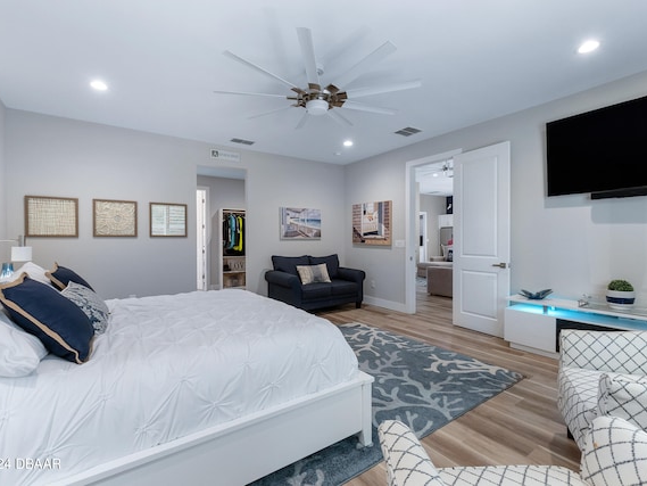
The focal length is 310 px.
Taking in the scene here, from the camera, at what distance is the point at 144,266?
441 cm

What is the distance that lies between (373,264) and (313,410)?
4179 millimetres

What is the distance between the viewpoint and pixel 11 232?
366cm

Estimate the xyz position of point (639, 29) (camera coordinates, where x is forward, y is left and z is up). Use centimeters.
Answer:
(216, -228, 154)

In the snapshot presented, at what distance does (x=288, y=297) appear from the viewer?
486 centimetres

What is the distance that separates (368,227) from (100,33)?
14.5 feet

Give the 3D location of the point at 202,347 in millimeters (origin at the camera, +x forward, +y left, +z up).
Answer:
(1562, 596, -520)

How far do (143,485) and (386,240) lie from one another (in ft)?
15.2

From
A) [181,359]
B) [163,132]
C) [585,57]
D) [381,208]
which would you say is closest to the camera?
[181,359]

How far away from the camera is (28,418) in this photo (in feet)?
3.73

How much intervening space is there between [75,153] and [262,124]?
2320 millimetres

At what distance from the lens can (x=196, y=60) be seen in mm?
2626

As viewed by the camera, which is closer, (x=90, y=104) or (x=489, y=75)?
(x=489, y=75)

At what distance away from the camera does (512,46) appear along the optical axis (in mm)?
2372

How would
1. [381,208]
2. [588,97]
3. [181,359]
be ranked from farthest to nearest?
1. [381,208]
2. [588,97]
3. [181,359]

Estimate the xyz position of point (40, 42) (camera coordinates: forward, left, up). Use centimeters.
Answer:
(241, 213, 151)

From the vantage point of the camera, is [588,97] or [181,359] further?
[588,97]

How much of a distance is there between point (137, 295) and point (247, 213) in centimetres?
198

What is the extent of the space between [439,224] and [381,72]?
8719 millimetres

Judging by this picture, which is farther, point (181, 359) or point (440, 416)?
point (440, 416)

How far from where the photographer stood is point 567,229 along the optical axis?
325 centimetres

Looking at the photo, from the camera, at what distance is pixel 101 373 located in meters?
1.30

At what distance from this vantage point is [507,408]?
7.39 ft
